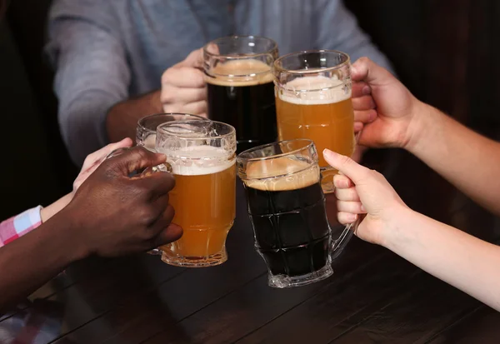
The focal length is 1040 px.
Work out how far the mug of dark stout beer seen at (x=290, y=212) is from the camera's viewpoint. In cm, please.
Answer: about 105.8cm
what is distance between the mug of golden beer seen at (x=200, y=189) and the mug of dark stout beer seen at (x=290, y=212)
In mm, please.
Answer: about 98mm
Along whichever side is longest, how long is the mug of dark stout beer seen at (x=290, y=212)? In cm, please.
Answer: about 14.8cm
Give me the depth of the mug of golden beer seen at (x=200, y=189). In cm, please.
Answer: about 107.9cm
